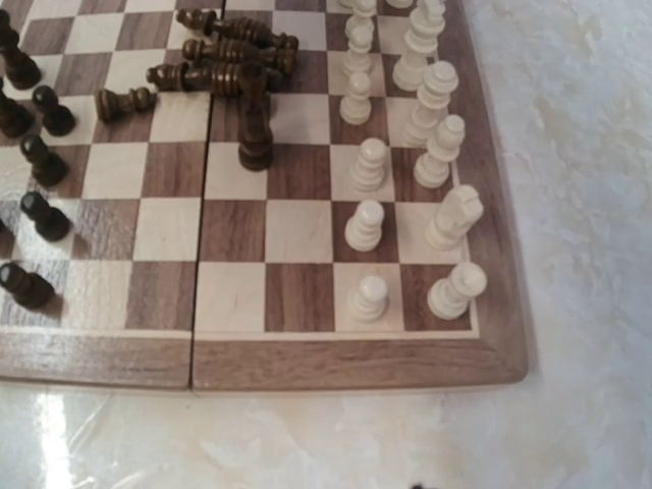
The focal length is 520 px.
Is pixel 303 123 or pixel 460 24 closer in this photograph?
pixel 303 123

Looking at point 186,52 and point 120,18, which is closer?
point 186,52

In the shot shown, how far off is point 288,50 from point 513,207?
0.477ft

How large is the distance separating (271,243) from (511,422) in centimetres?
13.9

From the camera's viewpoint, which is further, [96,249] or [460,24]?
[460,24]

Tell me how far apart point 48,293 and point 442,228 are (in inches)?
6.79

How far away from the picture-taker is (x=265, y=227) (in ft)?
0.76

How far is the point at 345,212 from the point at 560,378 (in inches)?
5.26

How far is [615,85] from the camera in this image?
316 millimetres

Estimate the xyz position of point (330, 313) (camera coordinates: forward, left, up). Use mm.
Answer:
(217, -4, -29)

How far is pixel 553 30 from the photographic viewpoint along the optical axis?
0.33m

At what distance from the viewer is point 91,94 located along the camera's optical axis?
0.832ft

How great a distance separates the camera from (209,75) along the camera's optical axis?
0.24 meters

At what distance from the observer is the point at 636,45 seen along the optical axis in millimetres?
334

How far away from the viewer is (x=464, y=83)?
0.893ft

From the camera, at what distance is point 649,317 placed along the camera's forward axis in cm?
25.3

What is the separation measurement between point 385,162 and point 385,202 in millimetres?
22

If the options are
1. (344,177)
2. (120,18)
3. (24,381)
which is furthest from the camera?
(120,18)

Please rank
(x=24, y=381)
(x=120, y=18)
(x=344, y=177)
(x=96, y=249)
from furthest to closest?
1. (x=120, y=18)
2. (x=344, y=177)
3. (x=96, y=249)
4. (x=24, y=381)

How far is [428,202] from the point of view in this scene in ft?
0.79

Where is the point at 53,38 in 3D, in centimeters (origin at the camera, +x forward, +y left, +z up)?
(26.8, 15.4, 11.9)

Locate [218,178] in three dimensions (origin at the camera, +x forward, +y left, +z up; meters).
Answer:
(0.238, 0.048, 0.031)

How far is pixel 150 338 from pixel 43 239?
2.80 inches
